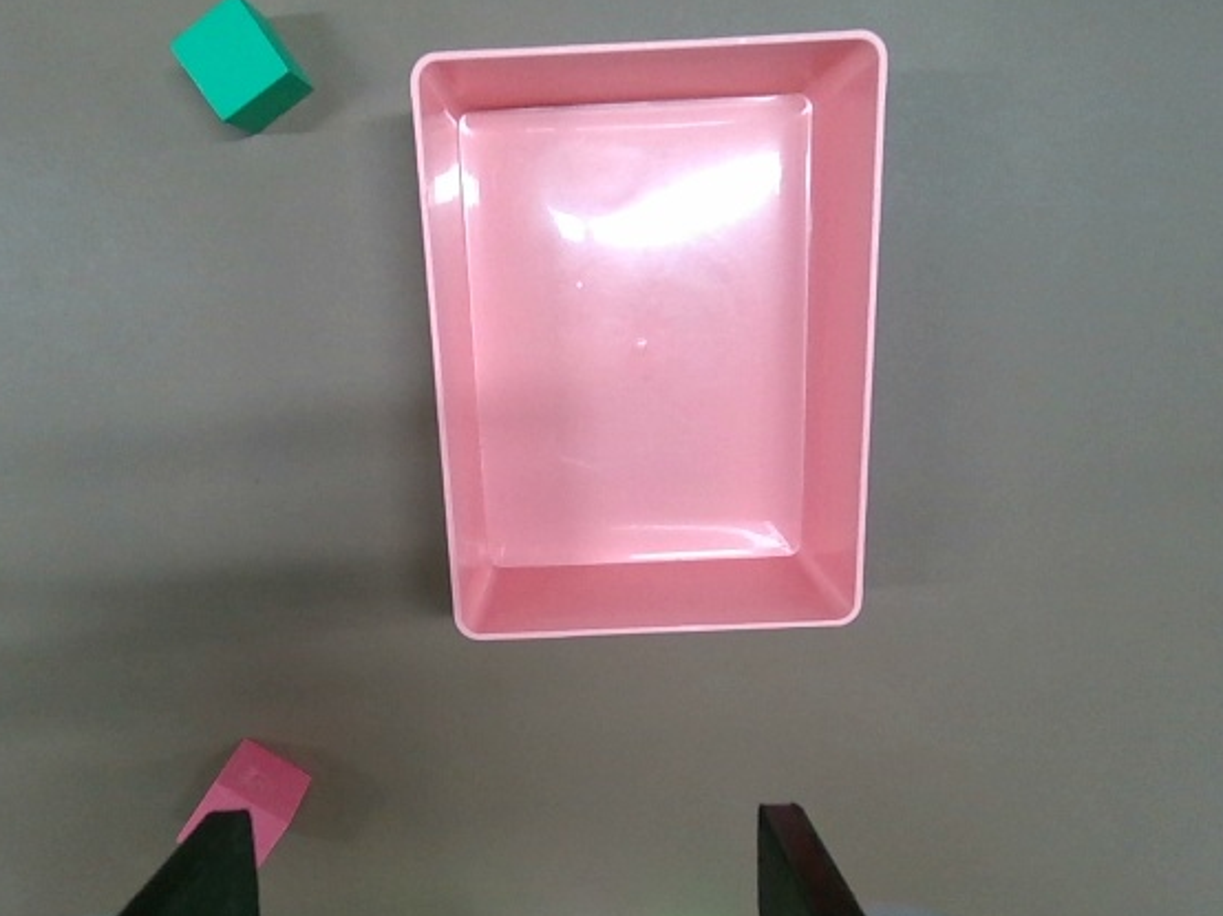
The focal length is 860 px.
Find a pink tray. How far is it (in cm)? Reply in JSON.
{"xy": [650, 215], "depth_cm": 53.7}
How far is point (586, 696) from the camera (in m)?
0.630
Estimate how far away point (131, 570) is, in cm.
60.8
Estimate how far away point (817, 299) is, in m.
0.532
